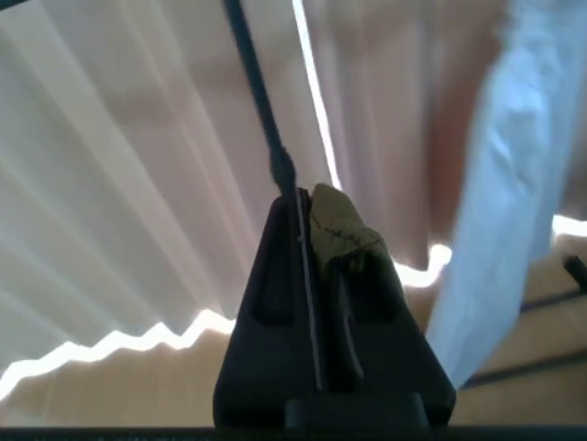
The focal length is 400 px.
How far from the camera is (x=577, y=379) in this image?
3.207 ft

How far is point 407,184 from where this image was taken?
900 millimetres

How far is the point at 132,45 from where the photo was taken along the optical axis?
597 mm

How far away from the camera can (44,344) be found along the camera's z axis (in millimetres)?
1191

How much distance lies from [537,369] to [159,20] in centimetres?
114.1

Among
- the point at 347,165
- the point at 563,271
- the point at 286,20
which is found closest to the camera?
the point at 286,20

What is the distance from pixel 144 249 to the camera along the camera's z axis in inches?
37.06

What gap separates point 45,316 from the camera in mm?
1079

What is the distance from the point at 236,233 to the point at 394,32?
541 millimetres

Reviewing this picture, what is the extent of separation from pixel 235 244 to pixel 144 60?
485 millimetres

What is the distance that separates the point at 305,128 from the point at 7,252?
0.726 m

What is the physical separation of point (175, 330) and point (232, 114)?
2.663 ft

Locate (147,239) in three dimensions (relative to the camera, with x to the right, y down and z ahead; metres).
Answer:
(-0.343, 0.044, 0.916)

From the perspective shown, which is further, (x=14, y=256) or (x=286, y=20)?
(x=14, y=256)

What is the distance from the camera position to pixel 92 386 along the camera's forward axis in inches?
49.79

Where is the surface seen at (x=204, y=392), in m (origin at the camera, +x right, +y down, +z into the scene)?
(-0.267, 0.519, 1.179)

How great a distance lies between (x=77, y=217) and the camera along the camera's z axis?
2.703 ft

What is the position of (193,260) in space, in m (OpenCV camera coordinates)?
(-0.252, 0.100, 0.994)

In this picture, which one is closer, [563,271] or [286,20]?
[286,20]

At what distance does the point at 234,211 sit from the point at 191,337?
2.006ft

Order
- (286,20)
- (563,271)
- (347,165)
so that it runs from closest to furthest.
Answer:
(286,20) → (347,165) → (563,271)

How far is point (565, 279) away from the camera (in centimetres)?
112.3

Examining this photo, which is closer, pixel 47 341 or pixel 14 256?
pixel 14 256
